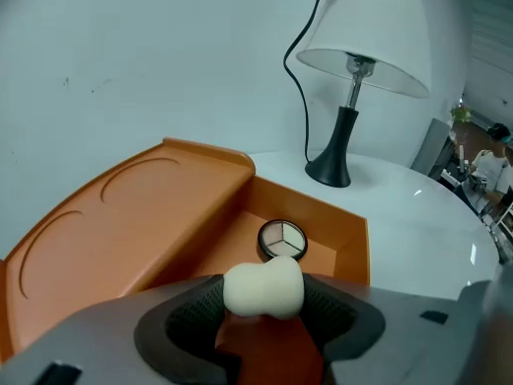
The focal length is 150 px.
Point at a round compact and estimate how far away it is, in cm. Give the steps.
Position in the image: (283, 239)
Edge pixels: (257, 240), (307, 240)
Apparent size = 307 - 257 = 50 px
Actual size ≈ 5.1 cm
Distance = focal length × actual size / apparent size = 150 × 5.1 / 50 = 15.3 cm
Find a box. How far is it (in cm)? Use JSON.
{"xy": [341, 232], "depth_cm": 13.9}
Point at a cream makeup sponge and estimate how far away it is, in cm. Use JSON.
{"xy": [262, 289], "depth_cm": 7.9}
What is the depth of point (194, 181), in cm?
12.3
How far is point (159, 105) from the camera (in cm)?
21.0
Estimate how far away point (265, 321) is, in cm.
10.2
